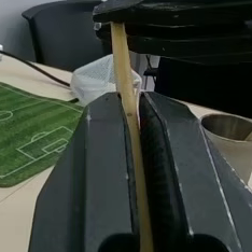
Operator: How far from the metal cup near column 231, row 145 is the spot at pixel column 157, row 42? Reply in plain English.
Robot: I get 275 millimetres.
Operator: How far from the spot at pixel column 180, row 27 is the spot at pixel column 112, row 2? Reply in plain English.
Robot: I get 24 millimetres.
Operator: How far from the spot at pixel column 187, row 52 is the spot at pixel column 110, row 145? Reply in plain English.
Robot: I get 82 millimetres.
Operator: How far from the spot at pixel column 86, row 75 is the spot at pixel column 107, row 37? Reply in plain English.
Robot: I get 537 millimetres.
